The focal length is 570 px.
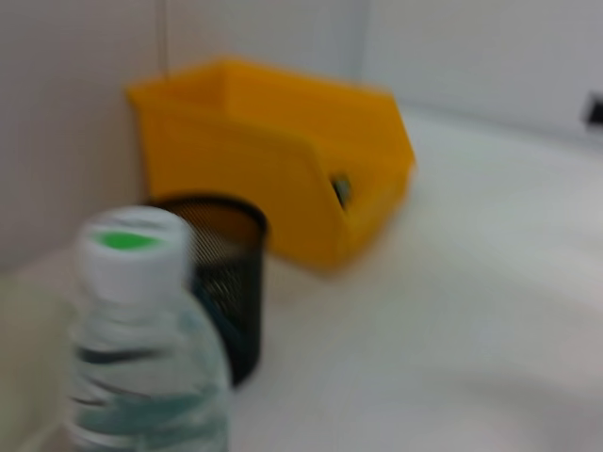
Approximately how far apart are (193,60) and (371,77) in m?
0.379

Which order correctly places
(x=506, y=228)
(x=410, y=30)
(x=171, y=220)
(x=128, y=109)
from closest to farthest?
(x=171, y=220)
(x=128, y=109)
(x=506, y=228)
(x=410, y=30)

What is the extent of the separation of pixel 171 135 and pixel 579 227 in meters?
0.399

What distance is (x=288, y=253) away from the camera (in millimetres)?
473

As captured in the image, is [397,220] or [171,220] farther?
[397,220]

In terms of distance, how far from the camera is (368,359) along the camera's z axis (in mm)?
390

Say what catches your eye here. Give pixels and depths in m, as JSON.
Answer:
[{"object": "bottle", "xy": [140, 340], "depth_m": 0.186}, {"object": "pen holder", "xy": [226, 273], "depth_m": 0.301}]

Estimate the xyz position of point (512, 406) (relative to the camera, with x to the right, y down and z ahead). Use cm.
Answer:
(13.5, 11.1, 36.1)

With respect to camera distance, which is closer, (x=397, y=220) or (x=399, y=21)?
(x=397, y=220)

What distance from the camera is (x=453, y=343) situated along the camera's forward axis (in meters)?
0.410

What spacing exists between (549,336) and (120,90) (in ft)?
1.270

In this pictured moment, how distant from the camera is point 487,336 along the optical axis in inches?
16.44

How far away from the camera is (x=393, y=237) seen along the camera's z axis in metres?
0.533

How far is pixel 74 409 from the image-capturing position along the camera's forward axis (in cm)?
20.0

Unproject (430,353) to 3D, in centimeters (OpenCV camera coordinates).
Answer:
(9.3, 8.7, 39.8)

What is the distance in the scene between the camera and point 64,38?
1.374 feet

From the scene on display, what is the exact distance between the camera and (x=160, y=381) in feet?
0.624

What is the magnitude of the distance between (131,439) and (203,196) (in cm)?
19.0
